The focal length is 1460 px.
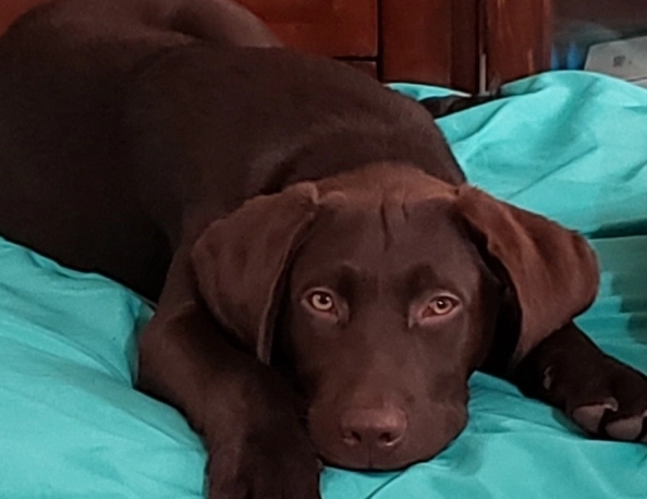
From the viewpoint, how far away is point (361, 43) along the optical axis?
3.29 meters

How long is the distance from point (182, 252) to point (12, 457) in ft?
1.63

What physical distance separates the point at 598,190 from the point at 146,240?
30.3 inches

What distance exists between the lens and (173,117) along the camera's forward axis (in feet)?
6.64

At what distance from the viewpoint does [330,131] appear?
6.15 feet

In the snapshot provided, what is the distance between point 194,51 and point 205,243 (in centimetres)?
58

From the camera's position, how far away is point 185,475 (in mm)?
1432

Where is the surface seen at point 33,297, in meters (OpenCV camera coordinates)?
(-0.39, 0.07, 1.97)

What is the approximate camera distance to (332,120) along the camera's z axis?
1.89 meters

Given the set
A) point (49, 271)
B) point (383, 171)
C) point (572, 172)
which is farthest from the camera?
point (572, 172)

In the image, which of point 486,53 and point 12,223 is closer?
point 12,223

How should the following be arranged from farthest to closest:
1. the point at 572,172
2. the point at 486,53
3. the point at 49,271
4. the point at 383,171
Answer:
the point at 486,53
the point at 572,172
the point at 49,271
the point at 383,171

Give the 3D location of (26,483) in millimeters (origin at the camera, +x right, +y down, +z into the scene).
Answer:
(-282, 222, 1376)

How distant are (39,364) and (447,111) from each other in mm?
1391

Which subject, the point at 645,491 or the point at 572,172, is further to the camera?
the point at 572,172

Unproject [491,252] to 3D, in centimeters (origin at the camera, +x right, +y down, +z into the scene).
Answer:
(18, 0, 157)

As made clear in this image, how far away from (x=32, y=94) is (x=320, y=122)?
59 cm

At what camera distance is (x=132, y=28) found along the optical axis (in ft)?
7.65

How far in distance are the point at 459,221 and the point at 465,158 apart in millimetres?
979

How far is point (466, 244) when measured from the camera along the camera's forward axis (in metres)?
1.60

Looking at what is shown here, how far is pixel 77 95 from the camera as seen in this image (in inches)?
86.5

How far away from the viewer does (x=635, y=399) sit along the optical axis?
1561 millimetres

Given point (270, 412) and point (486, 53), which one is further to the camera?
point (486, 53)
